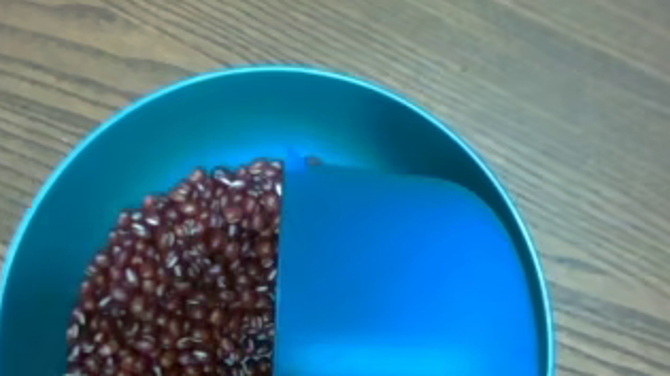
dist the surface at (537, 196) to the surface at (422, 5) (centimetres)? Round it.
roughly 11 cm
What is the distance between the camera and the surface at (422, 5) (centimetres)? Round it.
Close to 33 cm.
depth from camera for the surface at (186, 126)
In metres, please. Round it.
The surface at (186, 126) sits about 0.24 m away.
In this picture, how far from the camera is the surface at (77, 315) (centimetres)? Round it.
It's about 23 cm away.
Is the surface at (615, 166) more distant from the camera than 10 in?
yes
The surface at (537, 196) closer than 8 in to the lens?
no
